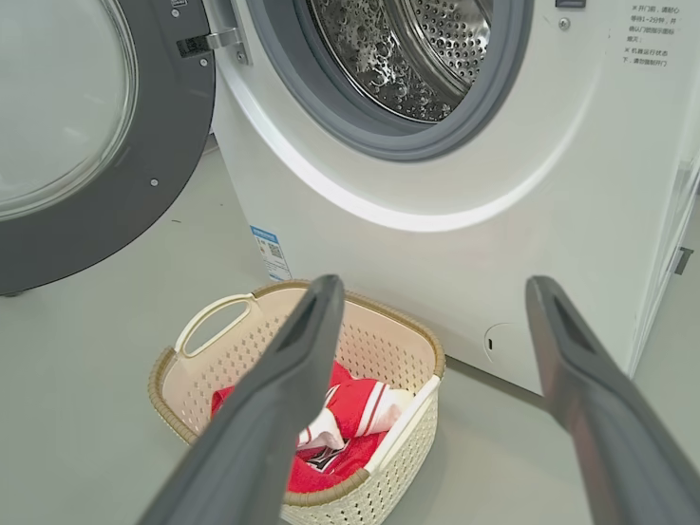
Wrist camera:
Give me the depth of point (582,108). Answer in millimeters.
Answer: 336
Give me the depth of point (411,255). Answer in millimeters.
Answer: 537
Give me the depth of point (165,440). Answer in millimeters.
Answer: 629
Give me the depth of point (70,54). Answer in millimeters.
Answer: 472
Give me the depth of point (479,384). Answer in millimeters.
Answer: 599
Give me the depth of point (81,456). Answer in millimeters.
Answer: 630
